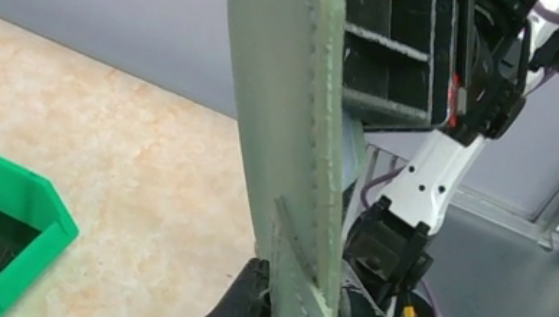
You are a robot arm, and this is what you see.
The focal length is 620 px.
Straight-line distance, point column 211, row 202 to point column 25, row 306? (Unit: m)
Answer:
0.257 m
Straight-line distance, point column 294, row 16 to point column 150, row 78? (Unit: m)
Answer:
0.940 m
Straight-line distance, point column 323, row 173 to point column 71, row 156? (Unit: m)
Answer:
0.729 m
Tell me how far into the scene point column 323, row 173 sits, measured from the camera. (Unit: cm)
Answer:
9.2 cm
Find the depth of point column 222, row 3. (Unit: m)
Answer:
0.909 m
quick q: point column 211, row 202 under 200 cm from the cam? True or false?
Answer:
True
